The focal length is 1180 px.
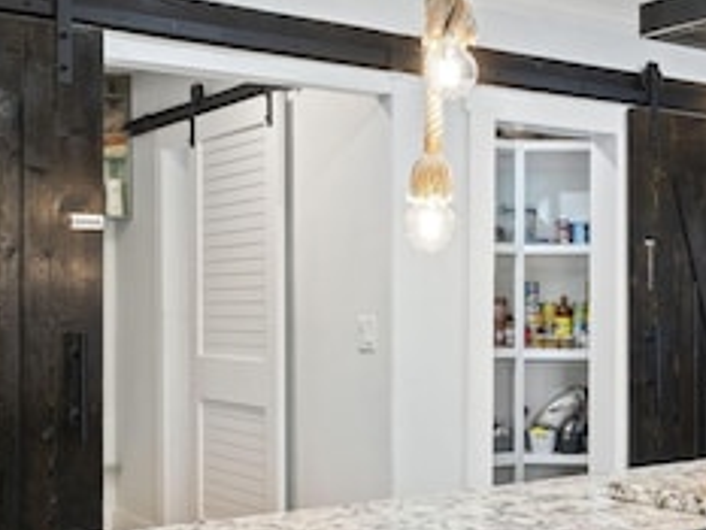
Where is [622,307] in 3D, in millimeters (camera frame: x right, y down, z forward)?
(1081, 170, 4651)

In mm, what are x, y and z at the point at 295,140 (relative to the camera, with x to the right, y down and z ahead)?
(-219, -510, 5026)

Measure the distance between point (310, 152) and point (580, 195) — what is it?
3.72ft

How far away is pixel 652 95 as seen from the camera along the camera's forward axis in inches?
187

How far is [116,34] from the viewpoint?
3.73 meters

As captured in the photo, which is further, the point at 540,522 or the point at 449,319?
the point at 449,319

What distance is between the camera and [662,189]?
186 inches

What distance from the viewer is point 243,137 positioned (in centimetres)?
547

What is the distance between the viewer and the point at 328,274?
15.6ft

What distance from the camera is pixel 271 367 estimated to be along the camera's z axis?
5.11m

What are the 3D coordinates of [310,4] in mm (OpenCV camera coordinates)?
(-126, -868, 4071)

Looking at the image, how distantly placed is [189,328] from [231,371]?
1.96ft

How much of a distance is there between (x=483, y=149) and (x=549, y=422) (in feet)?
4.10

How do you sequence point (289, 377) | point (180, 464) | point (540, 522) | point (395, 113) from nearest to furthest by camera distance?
1. point (540, 522)
2. point (395, 113)
3. point (289, 377)
4. point (180, 464)

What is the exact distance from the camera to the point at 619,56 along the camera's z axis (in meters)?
4.72

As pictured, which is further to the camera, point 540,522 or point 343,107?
point 343,107

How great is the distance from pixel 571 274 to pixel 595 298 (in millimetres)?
246

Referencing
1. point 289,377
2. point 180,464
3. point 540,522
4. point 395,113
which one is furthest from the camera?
point 180,464

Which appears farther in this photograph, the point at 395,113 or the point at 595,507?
the point at 395,113

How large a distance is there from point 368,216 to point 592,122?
1000 mm

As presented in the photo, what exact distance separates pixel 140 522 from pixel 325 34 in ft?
10.7

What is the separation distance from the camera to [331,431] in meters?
4.72

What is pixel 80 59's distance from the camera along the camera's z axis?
363 centimetres
